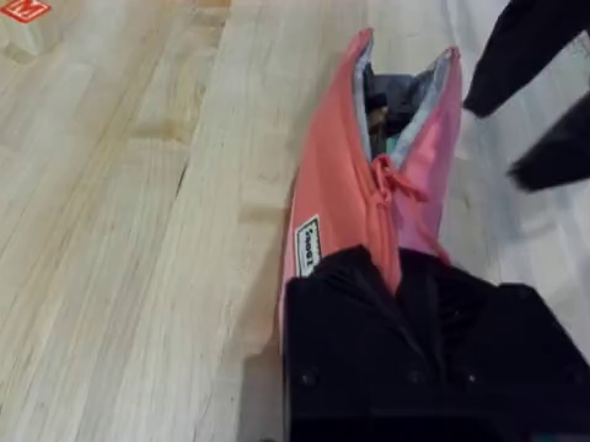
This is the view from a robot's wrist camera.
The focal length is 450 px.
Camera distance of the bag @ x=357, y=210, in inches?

8.3 in

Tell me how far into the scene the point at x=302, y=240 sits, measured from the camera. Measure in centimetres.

24.2 cm

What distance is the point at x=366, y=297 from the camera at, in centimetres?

13.2 cm

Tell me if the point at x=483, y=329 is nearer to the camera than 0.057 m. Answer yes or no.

no

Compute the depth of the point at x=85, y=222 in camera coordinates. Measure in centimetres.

28.2 cm

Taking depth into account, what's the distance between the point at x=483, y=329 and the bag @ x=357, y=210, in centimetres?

9.8 cm

